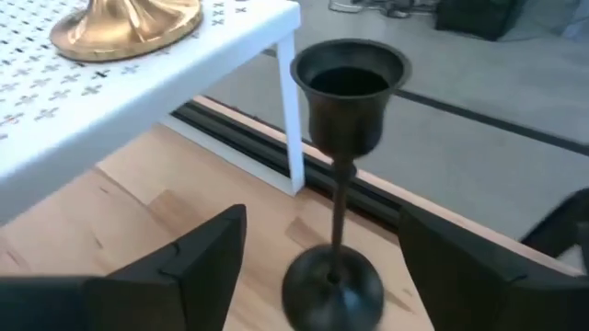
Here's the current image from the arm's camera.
In this camera frame, is the black candle stick holder @ (x=348, y=72) above or below where the gripper is pointing, i.e. should it move up or down? -> up
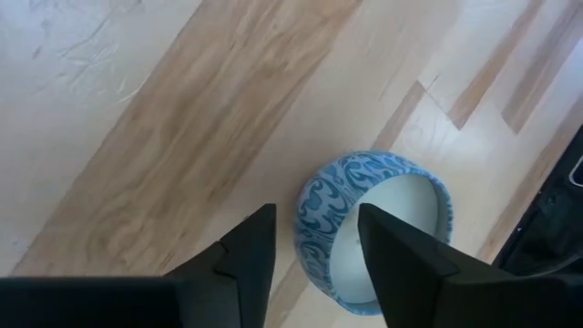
In this camera frame, is the small blue-rimmed candle cup @ (x=371, y=177) above or below where the gripper is pointing, i.e. should it move up or down? -> up
